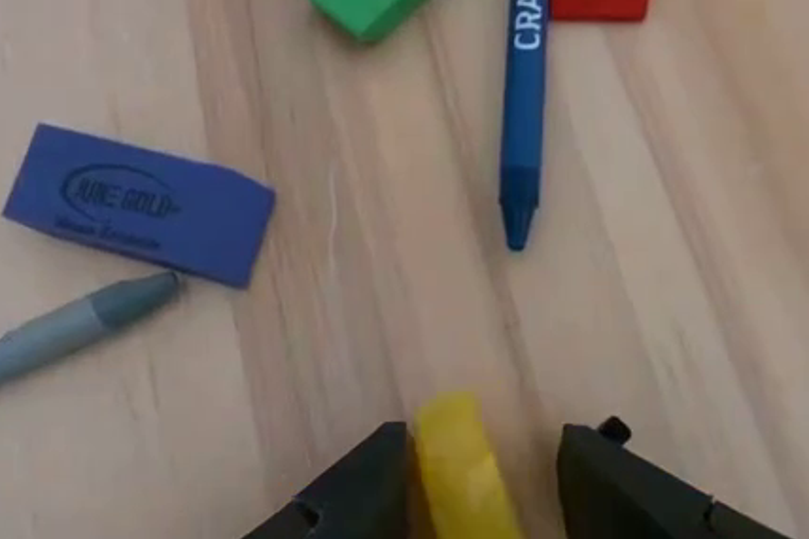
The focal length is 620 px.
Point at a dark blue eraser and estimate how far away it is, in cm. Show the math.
Location: (165, 208)
Opposite edges: (21, 169), (263, 236)
Size in pixels = sqrt((263 - 21)^2 + (236 - 169)^2) = 251 px
True size: about 5.0 cm
Depth = focal length * true size / size in pixels = 620 * 5.0 / 251 = 12.4 cm
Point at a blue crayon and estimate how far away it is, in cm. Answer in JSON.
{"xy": [532, 36], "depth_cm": 12.1}
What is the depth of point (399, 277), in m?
0.119
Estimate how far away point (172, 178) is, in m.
0.119
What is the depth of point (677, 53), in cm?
12.6
